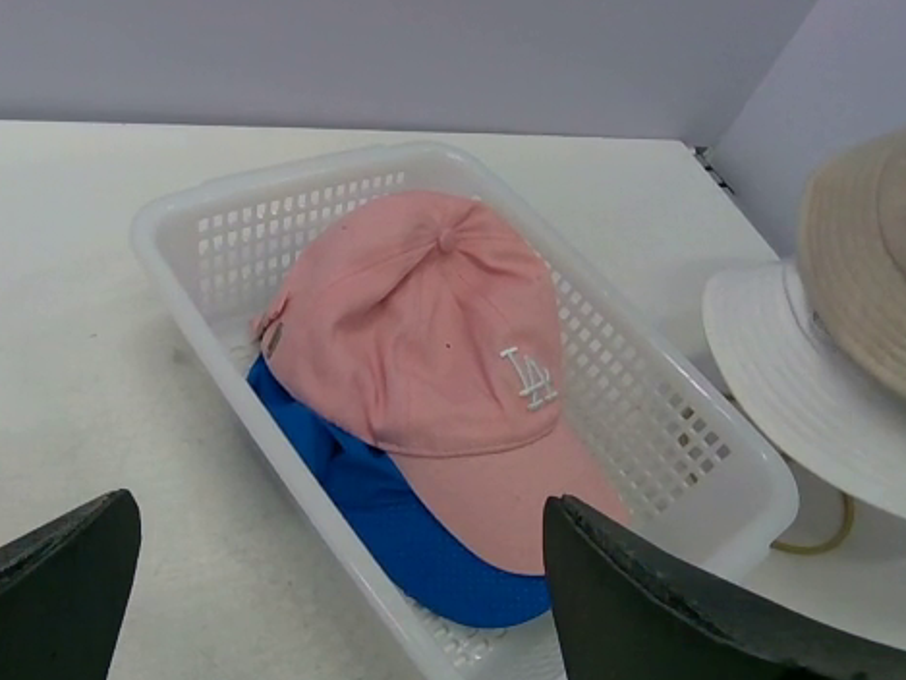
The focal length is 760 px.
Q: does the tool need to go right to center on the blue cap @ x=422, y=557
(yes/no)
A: yes
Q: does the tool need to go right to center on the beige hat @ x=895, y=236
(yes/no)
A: yes
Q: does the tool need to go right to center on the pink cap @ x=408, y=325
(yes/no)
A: yes
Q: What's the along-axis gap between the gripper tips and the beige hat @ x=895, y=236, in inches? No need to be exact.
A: 10 inches
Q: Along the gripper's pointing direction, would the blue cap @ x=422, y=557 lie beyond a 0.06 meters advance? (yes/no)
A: yes
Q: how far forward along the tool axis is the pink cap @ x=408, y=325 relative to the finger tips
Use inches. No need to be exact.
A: 10 inches
